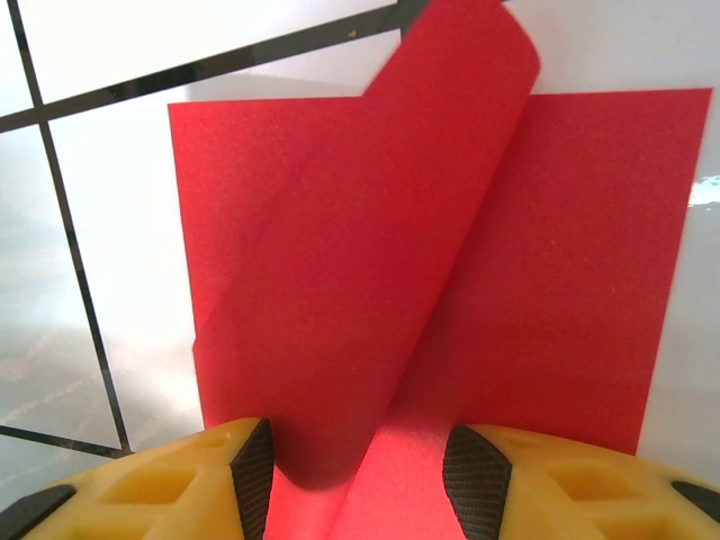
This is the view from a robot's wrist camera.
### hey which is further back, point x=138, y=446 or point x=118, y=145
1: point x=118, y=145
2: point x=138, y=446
2: point x=138, y=446

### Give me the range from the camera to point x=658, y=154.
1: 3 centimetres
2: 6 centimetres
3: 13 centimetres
2: 6 centimetres

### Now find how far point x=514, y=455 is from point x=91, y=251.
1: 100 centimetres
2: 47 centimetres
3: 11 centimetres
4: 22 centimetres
3: 11 centimetres

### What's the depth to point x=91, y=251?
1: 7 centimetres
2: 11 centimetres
2: 11 centimetres

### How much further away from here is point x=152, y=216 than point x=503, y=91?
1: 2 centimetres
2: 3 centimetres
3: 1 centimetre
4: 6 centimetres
2: 3 centimetres

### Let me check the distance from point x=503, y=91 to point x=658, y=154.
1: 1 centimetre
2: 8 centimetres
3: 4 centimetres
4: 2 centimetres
4: 2 centimetres

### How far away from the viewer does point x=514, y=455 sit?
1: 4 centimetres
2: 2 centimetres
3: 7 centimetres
3: 7 centimetres

